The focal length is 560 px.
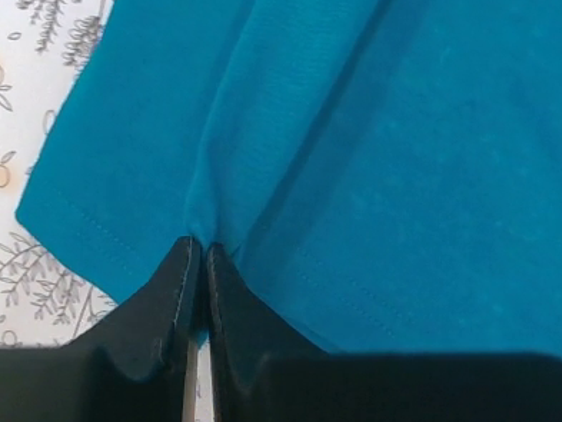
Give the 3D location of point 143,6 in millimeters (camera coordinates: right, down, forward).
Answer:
(-43, -65, 171)

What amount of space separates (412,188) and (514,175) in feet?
0.09

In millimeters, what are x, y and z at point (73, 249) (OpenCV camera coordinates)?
(-73, 14, 192)

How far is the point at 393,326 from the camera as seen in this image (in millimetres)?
183

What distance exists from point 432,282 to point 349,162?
0.146 feet

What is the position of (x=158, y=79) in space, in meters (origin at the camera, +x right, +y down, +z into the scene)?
(-0.039, -0.042, 0.175)

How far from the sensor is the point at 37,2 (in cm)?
18.0

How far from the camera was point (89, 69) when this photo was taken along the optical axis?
0.18 metres

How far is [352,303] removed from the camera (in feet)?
0.60

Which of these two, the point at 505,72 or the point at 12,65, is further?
the point at 12,65

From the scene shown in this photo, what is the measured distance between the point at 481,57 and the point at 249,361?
127 millimetres

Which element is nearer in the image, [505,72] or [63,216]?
[505,72]

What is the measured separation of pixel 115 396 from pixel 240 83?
13.6 centimetres

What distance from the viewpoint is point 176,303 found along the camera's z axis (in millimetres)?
96

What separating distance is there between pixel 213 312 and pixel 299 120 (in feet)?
0.28

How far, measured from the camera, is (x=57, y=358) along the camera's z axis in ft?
0.10

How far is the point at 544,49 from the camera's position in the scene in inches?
6.42

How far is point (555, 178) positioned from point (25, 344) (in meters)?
0.19

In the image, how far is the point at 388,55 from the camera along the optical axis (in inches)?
6.58

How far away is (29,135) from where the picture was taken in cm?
19.1
